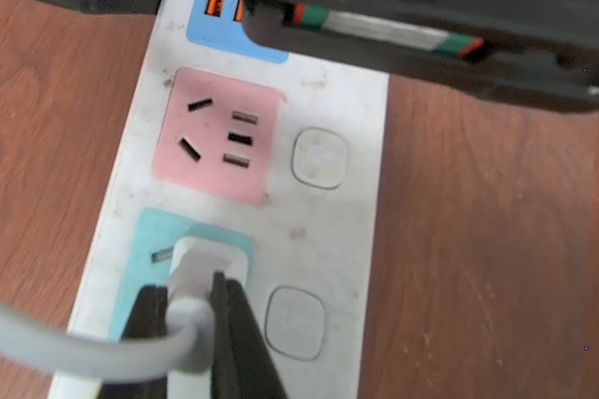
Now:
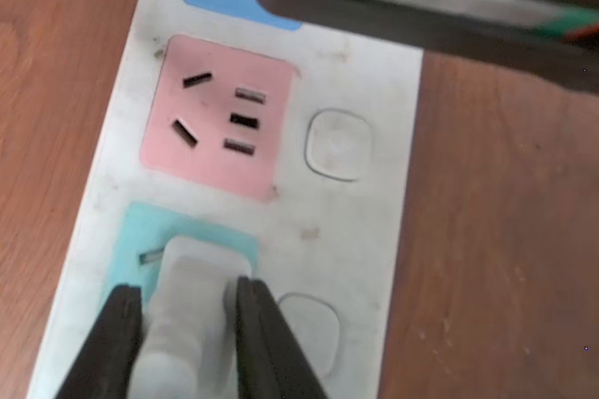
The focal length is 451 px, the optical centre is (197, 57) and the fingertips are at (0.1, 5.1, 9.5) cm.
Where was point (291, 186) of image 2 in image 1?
[280, 193]
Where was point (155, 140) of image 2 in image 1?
[165, 155]
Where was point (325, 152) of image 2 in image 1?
[309, 164]
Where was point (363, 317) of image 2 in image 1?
[344, 305]
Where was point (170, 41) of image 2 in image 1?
[177, 73]
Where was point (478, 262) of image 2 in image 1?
[452, 281]
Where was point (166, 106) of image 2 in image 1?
[174, 127]
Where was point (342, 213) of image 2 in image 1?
[324, 216]
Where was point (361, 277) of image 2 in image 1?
[341, 270]
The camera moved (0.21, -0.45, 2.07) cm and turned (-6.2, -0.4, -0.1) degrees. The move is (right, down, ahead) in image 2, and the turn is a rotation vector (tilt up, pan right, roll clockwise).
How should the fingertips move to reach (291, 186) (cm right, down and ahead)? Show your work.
Match in image 1: (280, 193)
Lens distortion: small, but non-square pixels can throw off triangulation
Depth by eye ≈ 11.3 cm
Right of the camera ≈ 2.4 cm
Down from the camera ≈ 3.0 cm
From the fingertips = (right, down, depth) - fingertips = (2.4, 3.0, 11.3) - (0.1, 5.1, 9.5) = (2.3, -2.1, 1.8) cm
Is that point where the fingertips would close? no
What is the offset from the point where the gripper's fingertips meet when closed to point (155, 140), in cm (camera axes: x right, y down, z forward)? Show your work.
Match in image 1: (165, 155)
Lens distortion: small, but non-square pixels can throw off triangulation
Depth by eye ≈ 11.8 cm
Right of the camera ≈ -1.1 cm
Down from the camera ≈ 2.0 cm
From the fingertips = (right, down, depth) - fingertips = (-1.1, 2.0, 11.8) - (0.1, 5.1, 9.5) = (-1.2, -3.1, 2.3) cm
Is that point where the fingertips would close? no
